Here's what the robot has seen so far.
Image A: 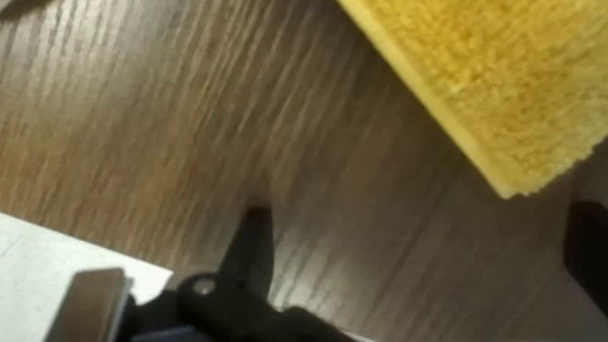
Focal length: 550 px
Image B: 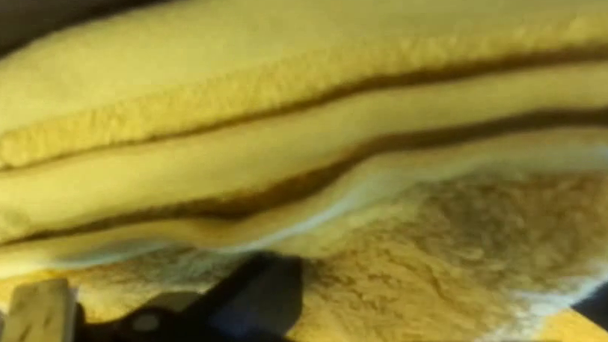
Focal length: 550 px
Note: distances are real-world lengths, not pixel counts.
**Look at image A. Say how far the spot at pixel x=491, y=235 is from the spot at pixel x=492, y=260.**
0.009m

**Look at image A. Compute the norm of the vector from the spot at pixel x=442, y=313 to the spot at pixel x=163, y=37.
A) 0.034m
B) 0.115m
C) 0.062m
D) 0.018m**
B)

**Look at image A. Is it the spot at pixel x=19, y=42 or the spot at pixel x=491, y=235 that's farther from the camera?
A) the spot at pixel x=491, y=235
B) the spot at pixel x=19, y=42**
A)

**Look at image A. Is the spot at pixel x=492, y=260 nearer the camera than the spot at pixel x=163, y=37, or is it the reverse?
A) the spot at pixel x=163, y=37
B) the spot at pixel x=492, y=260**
A)

